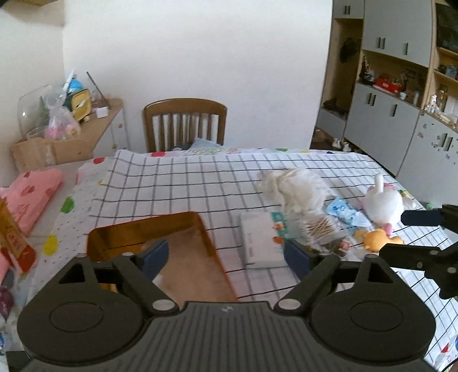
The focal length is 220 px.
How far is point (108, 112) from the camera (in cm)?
87.2
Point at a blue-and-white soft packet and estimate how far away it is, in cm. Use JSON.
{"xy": [345, 213], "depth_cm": 42.1}
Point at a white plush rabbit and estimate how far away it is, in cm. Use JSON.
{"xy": [382, 201], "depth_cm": 37.8}
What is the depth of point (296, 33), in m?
1.00
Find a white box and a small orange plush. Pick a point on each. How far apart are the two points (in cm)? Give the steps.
White box: pixel (259, 239), depth ≈ 34.4 cm
Small orange plush: pixel (375, 239), depth ≈ 33.8 cm
Gap across the image ≈ 23.8 cm
Depth gap = 34.4 - 33.8 = 0.6 cm
Total distance = √(gap across the image² + depth gap²) = √(23.8² + 0.6²) = 23.8 cm
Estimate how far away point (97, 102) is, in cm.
89.1
